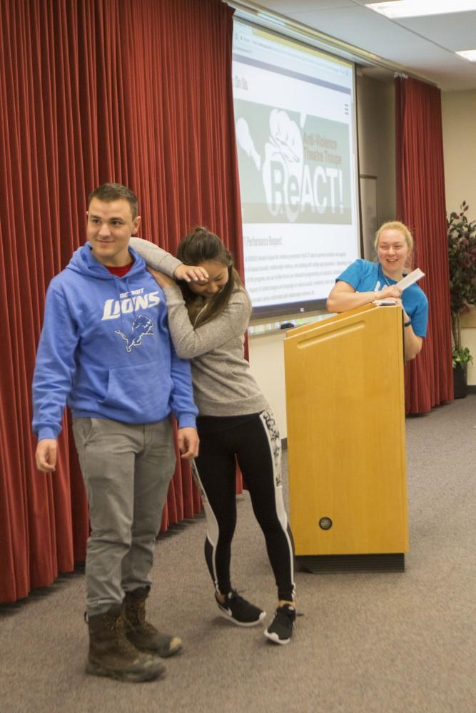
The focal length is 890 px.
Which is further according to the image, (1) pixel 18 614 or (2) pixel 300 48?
(2) pixel 300 48

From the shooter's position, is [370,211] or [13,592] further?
[370,211]

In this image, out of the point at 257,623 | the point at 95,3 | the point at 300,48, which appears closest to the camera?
the point at 257,623

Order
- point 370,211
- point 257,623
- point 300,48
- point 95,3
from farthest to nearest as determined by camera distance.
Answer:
point 370,211 → point 300,48 → point 95,3 → point 257,623

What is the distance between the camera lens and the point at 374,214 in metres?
7.61

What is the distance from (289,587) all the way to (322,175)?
413cm

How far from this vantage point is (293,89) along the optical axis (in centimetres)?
597

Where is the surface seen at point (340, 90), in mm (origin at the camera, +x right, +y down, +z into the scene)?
(769, -1989, 6668)

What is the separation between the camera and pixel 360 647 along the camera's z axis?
2.79 meters

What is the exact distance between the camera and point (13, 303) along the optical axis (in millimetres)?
3275

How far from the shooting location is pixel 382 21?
567 cm

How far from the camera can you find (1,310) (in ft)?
10.6

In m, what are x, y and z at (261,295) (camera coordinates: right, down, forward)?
(0.15, -0.39, 5.68)

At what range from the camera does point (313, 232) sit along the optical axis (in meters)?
6.33

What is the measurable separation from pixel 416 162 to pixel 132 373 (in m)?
5.57

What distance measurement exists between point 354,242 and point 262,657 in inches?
185

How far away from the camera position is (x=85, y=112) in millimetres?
3693

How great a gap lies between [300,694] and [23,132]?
221 centimetres

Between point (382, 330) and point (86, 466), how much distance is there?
4.38 feet

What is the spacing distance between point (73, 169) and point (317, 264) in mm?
3067

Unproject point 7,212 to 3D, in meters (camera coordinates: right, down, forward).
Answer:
(-0.84, -0.52, 3.24)

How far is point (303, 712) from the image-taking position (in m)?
2.38

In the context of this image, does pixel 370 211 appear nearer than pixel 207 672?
No
